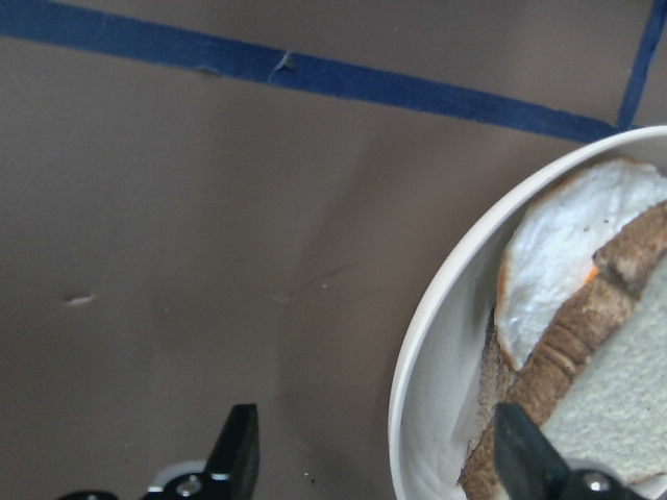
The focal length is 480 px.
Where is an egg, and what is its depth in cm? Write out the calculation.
Pixel: (579, 214)
Endpoints: (494, 322), (633, 161)
Apparent size = √((633 - 494)² + (322 - 161)²) = 213 px
Real size ≈ 7.4 cm
Distance from the camera = focal length × real size / apparent size = 480 × 7.4 / 213 = 16.7 cm
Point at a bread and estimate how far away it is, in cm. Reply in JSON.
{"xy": [596, 411], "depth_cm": 17.3}
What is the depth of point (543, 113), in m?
0.174
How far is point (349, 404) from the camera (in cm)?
18.7
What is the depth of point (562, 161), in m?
0.151
